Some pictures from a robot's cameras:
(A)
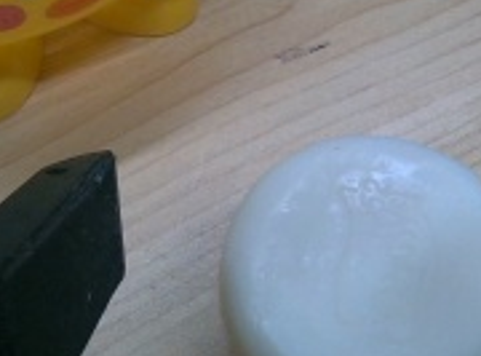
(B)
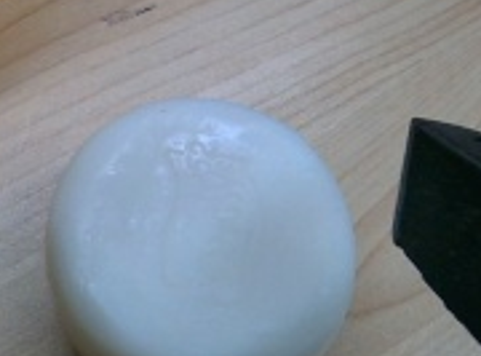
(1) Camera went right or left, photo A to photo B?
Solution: Right
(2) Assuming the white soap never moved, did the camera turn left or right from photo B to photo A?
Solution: Left
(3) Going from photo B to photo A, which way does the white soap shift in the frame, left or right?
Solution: Right
